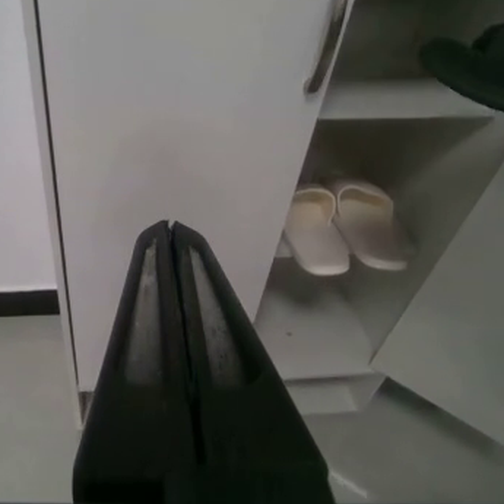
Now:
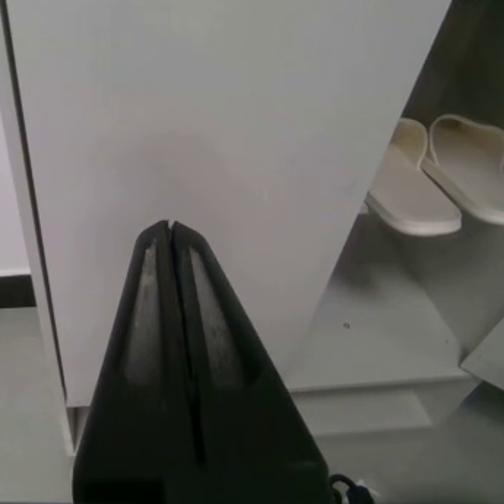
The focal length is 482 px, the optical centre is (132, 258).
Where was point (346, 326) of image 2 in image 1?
[290, 333]
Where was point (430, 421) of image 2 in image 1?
[355, 407]
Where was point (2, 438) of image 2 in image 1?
[31, 416]
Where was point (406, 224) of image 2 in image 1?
[313, 268]
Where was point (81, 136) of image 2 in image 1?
[103, 227]
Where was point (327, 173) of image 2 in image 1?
[251, 243]
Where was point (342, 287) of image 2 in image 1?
[288, 302]
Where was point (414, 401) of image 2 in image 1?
[345, 391]
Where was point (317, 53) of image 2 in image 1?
[237, 184]
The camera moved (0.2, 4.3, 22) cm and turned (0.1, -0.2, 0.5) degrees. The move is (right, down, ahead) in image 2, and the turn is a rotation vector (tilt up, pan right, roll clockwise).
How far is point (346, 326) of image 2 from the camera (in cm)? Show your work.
In image 1: (290, 333)
Lens distortion: small
Corrected for the turn = (290, 333) rotated by (-0.1, 0.2, -0.5) degrees = (293, 333)
Shift in x = 293 − 346 = -53 px
Pixels from centre = 293 − 132 = 161 px
Depth = (focal length × move right − pixels from centre × move ahead) / shift = (482 × 0.2 − 161 × 22) / (-53) = (96.4 − 3542) / (-53) = -3445.6 / (-53) = 65.0 cm
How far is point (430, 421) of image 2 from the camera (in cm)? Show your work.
In image 1: (355, 407)
Lens distortion: small
Corrected for the turn = (355, 407) rotated by (-0.1, 0.2, -0.5) degrees = (358, 406)
Shift in x = 358 − 430 = -72 px
Pixels from centre = 358 − 132 = 226 px
Depth = (focal length × move right − pixels from centre × move ahead) / shift = (482 × 0.2 − 226 × 22) / (-72) = (96.4 − 4972) / (-72) = -4875.6 / (-72) = 67.7 cm
